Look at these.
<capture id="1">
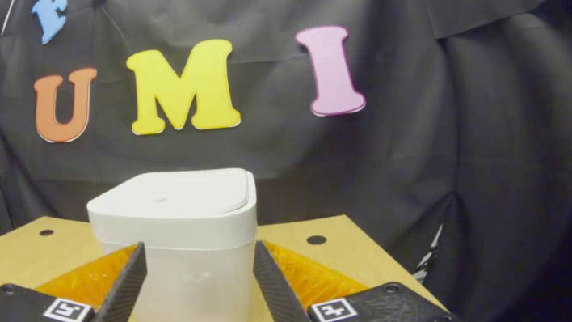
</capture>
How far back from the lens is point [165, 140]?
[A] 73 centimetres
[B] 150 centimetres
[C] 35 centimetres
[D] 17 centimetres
[A] 73 centimetres
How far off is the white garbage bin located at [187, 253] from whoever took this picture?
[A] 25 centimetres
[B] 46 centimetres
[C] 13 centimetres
[A] 25 centimetres
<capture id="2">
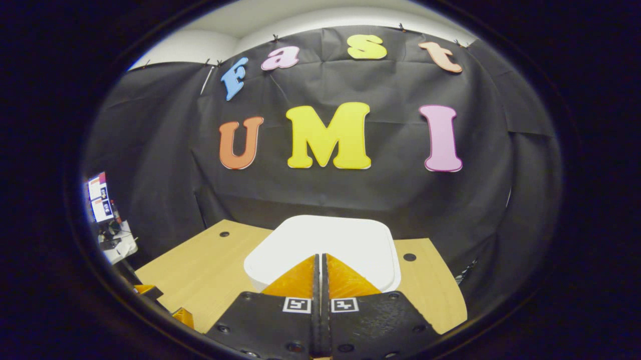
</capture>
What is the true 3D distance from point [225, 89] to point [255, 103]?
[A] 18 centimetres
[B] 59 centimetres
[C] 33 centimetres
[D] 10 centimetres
[C] 33 centimetres
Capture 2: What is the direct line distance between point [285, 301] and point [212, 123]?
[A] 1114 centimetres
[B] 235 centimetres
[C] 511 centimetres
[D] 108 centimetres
[D] 108 centimetres
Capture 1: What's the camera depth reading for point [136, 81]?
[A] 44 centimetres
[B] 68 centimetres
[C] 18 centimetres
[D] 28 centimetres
[B] 68 centimetres
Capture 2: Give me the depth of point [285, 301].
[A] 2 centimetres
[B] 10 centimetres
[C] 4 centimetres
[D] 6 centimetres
[D] 6 centimetres
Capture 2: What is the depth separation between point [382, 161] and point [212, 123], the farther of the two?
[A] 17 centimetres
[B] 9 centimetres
[A] 17 centimetres
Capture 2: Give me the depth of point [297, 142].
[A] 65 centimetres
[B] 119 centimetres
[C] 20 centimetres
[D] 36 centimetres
[A] 65 centimetres
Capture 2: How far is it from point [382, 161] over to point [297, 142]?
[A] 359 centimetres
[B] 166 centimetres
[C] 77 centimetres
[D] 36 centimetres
[D] 36 centimetres
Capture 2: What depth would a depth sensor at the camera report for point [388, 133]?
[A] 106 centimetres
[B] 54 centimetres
[B] 54 centimetres
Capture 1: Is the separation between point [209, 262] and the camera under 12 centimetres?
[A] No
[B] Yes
[A] No
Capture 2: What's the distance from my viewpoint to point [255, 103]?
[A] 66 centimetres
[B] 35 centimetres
[A] 66 centimetres
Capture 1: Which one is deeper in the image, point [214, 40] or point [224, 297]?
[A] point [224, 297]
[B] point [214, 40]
[B] point [214, 40]
